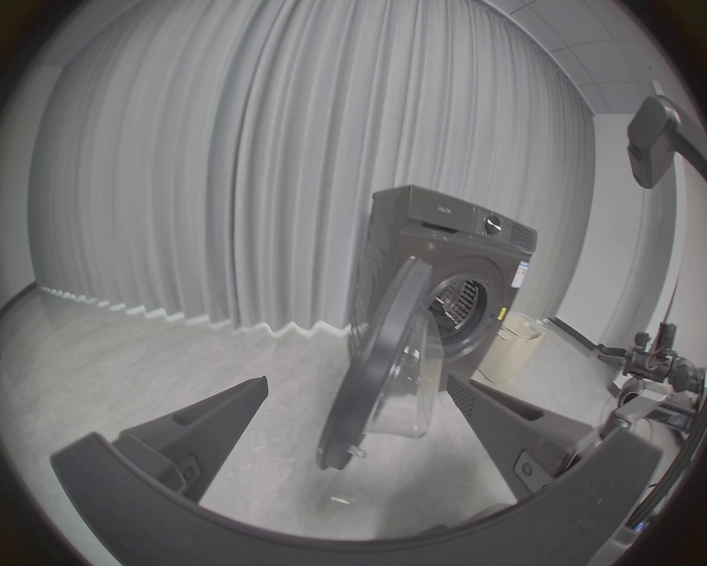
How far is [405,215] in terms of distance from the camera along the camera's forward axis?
0.465 metres

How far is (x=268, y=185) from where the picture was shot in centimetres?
81.6

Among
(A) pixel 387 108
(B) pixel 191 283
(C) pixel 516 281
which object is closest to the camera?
(C) pixel 516 281

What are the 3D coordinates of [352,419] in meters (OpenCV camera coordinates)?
(0.001, 0.156, 0.190)

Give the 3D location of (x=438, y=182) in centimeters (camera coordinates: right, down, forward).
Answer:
(47.9, -56.2, 94.5)

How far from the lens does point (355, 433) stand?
0.188m

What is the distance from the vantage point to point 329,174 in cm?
86.2

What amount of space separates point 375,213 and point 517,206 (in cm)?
115.1

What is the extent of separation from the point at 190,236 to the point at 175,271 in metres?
0.230

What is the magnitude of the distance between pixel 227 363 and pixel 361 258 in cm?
87.4

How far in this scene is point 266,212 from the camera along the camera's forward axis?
0.867m

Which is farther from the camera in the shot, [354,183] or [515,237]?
[354,183]

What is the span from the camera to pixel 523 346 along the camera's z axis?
2.585 ft

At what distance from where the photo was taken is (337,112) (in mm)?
734

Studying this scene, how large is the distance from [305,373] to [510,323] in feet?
4.353

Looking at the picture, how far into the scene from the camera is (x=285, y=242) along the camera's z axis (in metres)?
0.956

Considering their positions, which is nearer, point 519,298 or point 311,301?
point 311,301

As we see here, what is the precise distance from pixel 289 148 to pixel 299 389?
3.631ft

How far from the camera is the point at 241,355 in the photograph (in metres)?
0.867

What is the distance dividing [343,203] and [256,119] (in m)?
0.603

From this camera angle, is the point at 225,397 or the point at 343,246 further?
the point at 343,246

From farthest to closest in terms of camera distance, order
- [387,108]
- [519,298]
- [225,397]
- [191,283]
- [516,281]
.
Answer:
[519,298], [191,283], [387,108], [516,281], [225,397]

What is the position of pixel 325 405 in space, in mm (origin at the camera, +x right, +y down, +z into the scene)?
(-112, 515, 713)
